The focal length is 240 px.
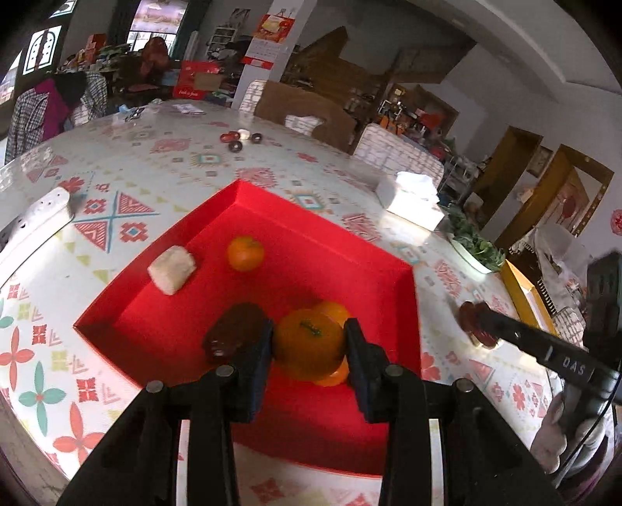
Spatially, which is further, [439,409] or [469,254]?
[469,254]

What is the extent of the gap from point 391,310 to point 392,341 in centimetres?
4.2

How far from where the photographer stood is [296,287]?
223 millimetres

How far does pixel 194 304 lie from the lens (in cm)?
16.9

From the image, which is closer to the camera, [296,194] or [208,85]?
[296,194]

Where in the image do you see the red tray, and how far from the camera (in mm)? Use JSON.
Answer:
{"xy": [350, 249], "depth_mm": 278}

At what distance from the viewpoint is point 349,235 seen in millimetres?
267

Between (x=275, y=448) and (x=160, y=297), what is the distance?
0.14 metres

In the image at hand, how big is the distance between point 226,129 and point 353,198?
0.34 metres

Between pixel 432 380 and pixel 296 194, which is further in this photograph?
pixel 296 194

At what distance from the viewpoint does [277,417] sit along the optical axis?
0.13 m

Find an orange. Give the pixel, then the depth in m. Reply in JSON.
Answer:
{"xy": [309, 345], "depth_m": 0.099}

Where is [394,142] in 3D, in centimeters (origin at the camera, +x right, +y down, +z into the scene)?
(34.5, -48.8, 84.5)

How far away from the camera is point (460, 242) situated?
0.47m

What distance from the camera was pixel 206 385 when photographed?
0.07m

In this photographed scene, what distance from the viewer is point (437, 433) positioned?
0.16m

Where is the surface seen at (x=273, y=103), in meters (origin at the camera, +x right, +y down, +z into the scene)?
(-0.142, -0.625, 0.784)

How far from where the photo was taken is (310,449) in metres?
0.12

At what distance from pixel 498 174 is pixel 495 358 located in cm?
385.6
